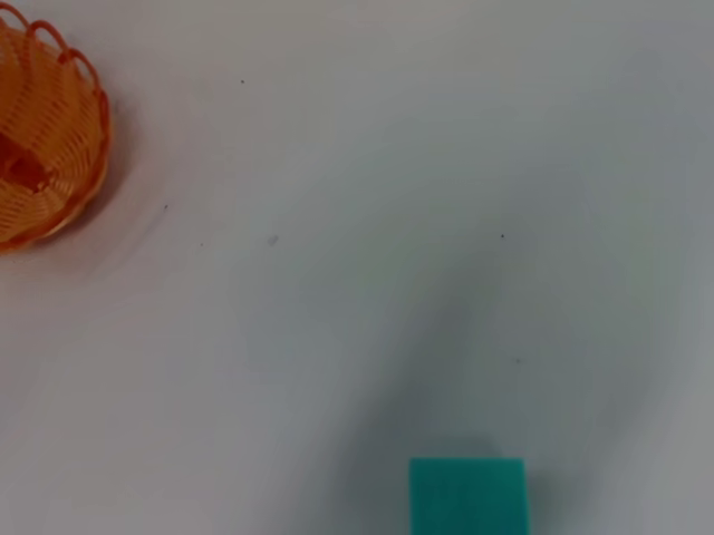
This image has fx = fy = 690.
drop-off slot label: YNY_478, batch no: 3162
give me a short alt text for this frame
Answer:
An orange woven basket and a teal block on a pale surface.
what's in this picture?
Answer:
A mostly empty whitish surface with small dark specks, part of an orange woven basket at the upper left and a teal block-like object at the bottom edge.
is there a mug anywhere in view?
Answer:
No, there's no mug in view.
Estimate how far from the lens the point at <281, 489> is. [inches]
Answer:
11.6
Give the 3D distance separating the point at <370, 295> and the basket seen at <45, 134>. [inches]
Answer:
6.2
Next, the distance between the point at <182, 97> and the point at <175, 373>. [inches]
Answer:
5.1
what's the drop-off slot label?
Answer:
The drop-off slot label is YNY_478.
